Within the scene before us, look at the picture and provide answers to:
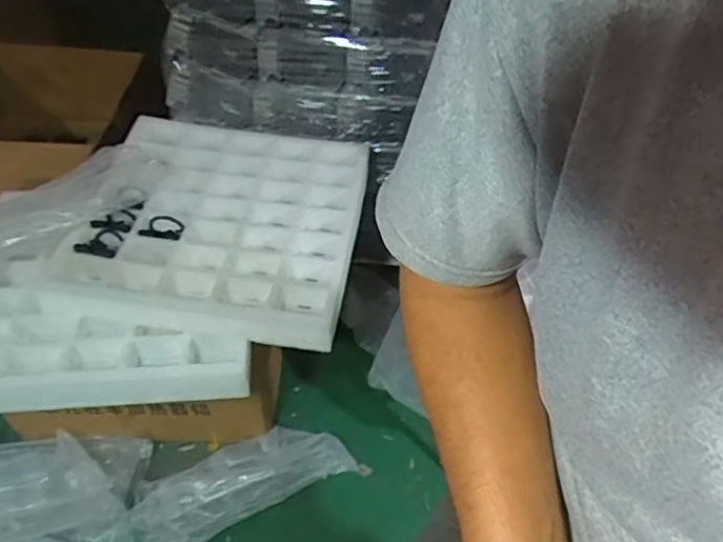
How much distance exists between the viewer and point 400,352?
1.287 meters

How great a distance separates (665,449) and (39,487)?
135.8cm

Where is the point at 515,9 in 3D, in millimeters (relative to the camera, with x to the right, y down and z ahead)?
(56, -95, 219)

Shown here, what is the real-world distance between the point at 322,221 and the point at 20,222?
563 mm

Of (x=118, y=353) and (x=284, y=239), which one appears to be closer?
(x=118, y=353)

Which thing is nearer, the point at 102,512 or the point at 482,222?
the point at 482,222

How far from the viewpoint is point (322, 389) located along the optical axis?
153.5 cm

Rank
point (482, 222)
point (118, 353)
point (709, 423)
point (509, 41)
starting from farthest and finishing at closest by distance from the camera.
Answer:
point (118, 353)
point (482, 222)
point (509, 41)
point (709, 423)

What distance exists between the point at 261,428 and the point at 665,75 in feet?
4.598

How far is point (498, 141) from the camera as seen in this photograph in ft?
0.834

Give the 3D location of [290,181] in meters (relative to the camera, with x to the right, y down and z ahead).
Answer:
(-0.151, -0.192, 1.292)

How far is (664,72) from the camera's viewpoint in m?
0.179

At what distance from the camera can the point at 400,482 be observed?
4.551ft

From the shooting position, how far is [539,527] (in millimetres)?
348

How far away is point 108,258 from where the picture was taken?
1113mm

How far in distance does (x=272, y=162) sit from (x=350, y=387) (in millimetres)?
615

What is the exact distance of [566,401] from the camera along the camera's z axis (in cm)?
30.4

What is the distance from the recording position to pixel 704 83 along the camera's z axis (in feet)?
0.582

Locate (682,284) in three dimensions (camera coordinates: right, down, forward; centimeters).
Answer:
(11.0, 0.5, 20.6)

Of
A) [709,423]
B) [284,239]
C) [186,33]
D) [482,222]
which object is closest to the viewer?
[709,423]

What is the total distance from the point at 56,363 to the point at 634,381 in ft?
3.422

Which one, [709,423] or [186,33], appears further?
[186,33]

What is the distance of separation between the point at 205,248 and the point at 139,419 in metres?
0.464
